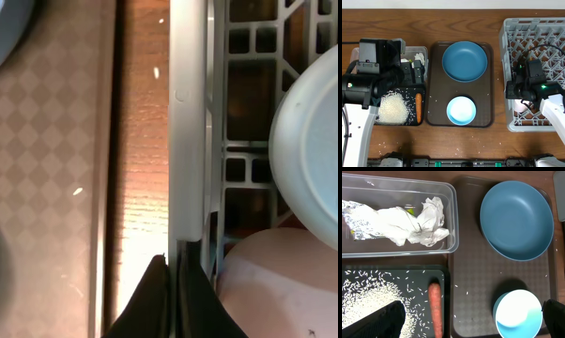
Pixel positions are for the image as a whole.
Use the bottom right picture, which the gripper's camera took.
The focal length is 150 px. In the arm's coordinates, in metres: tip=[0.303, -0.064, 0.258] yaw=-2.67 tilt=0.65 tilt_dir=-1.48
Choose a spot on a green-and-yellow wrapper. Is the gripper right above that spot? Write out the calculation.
Green-and-yellow wrapper: at (346, 208)
Where the gripper would land: (439, 284)
Error right in the image ≈ -0.179 m
Error up in the image ≈ 0.140 m
Image right, in the arm's axes = (cos(yaw), sin(yaw)) = (cos(-2.67), sin(-2.67)) = (-0.891, -0.454)
Image up, in the arm's axes = (-sin(yaw), cos(yaw)) = (0.454, -0.891)
Move = error right * image right + error up * image up = -0.179 * (-0.891, -0.454) + 0.140 * (0.454, -0.891) = (0.223, -0.043) m
Target = tip + move = (0.303, -0.064) + (0.223, -0.043) = (0.526, -0.107) m
Distance to move = sqrt(0.223^2 + (-0.043)^2) = 0.227 m
Lined up (within 0.02 m)? 0.227 >= 0.02, so no
